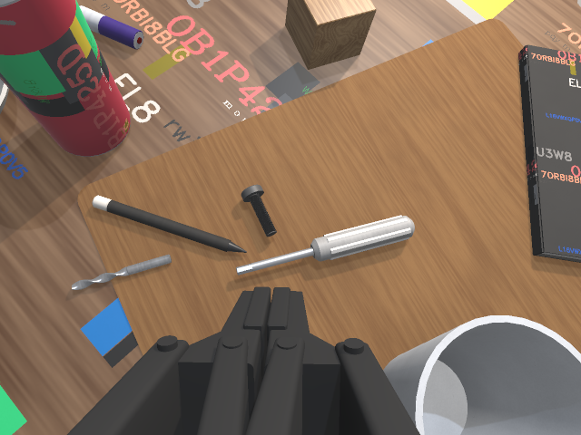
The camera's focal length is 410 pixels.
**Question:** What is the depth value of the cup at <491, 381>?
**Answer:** Roughly 23 cm.

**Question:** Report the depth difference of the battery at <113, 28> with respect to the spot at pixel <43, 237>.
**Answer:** The battery at <113, 28> is 4 cm farther back.

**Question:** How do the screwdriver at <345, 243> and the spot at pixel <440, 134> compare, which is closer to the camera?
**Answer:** The screwdriver at <345, 243>, it seems.

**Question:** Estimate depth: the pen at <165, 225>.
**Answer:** Its depth is about 27 cm.

